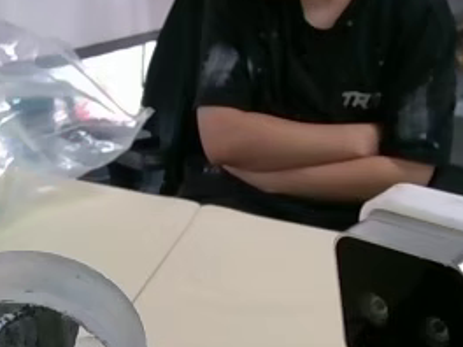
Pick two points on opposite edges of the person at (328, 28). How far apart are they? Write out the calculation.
Physical span ≈ 37.0 cm
Opposite edges: (203, 21), (455, 37)
Span in pixels = √((455 - 203)² + (37 - 21)²) = 253 px
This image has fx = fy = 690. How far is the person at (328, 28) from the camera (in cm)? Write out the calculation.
Distance from the camera = focal length × physical span / span in pixels = 690 × 37.0 / 253 = 100.9 cm
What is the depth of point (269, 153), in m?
1.01
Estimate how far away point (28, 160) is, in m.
0.63
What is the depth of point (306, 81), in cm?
100.8
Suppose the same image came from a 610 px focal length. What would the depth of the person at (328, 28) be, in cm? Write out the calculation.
Distance from the camera = focal length × physical span / span in pixels = 610 × 37.0 / 253 = 89.2 cm
